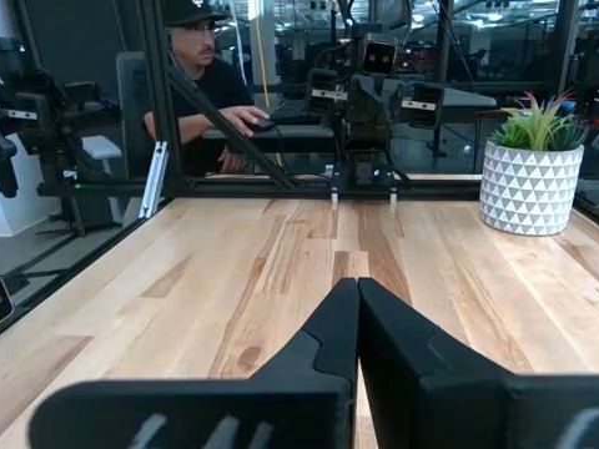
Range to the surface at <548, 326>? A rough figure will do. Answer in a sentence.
The camera is separated from the surface at <548, 326> by 378 millimeters.
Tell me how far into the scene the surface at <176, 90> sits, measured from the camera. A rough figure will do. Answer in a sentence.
The depth of the surface at <176, 90> is 727 millimeters.
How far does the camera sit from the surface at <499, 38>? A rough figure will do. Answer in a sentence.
The z-distance from the camera to the surface at <499, 38> is 2920 millimeters.
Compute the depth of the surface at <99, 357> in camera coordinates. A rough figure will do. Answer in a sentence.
The distance between the camera and the surface at <99, 357> comes out to 362 millimeters.
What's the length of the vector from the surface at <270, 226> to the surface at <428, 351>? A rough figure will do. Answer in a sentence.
Taking depth into account, the surface at <270, 226> and the surface at <428, 351> are 578 millimeters apart.
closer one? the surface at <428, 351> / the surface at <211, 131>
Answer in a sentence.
In the comparison between the surface at <428, 351> and the surface at <211, 131>, the closer to the camera is the surface at <428, 351>.
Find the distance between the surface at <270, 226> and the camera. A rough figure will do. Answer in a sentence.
In camera coordinates, the surface at <270, 226> has a depth of 639 millimeters.
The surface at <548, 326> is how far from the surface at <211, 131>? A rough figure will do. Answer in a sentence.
The surface at <211, 131> and the surface at <548, 326> are 680 millimeters apart.
